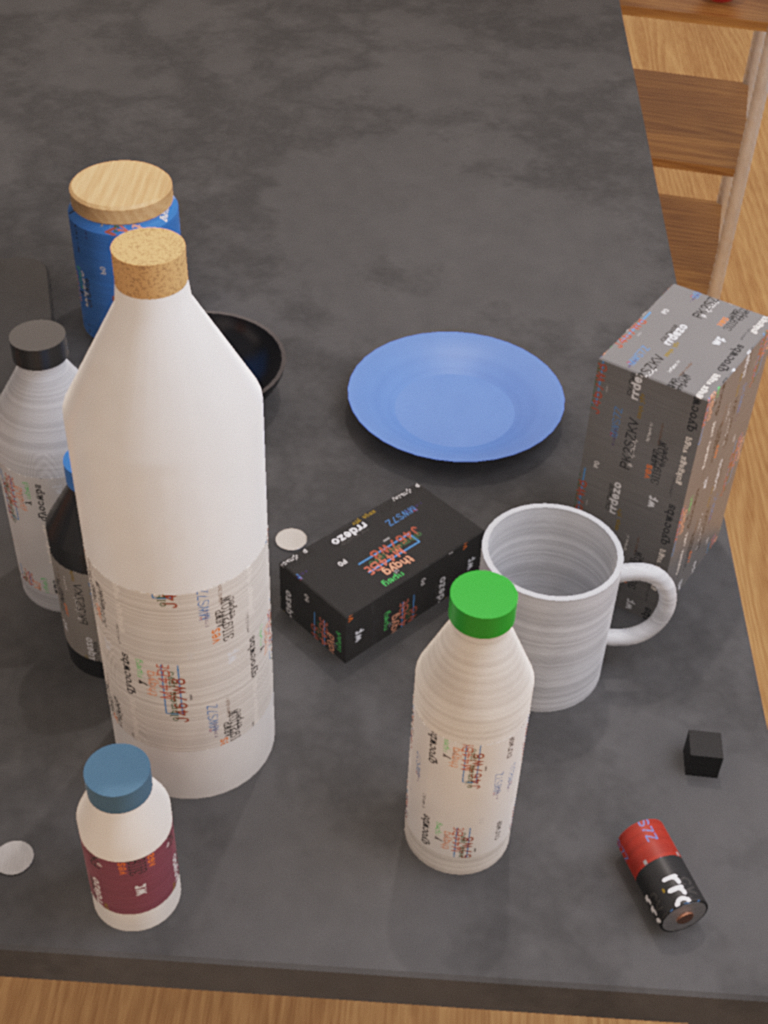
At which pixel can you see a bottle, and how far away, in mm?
(128, 839), 606 mm

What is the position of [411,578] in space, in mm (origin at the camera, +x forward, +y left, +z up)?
(789, -16, -39)

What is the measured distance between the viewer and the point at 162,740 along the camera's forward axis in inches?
26.81

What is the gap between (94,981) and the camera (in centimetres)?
66.1

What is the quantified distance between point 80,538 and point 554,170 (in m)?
0.73

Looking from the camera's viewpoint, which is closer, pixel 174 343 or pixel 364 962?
pixel 174 343

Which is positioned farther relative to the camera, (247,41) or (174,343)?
(247,41)

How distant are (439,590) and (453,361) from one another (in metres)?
0.25

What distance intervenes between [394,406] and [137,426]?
0.43 m

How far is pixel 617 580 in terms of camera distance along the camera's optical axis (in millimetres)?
722

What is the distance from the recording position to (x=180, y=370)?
1.809 ft

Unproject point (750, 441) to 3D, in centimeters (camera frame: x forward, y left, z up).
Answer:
(198.9, -54.9, 10.6)

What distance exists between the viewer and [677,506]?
0.76 m

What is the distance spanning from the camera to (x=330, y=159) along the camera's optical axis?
1265 millimetres

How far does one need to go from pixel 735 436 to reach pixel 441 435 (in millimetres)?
226

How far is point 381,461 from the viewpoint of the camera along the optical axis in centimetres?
93.0

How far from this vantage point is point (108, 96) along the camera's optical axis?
1.35m

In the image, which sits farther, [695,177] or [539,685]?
[695,177]
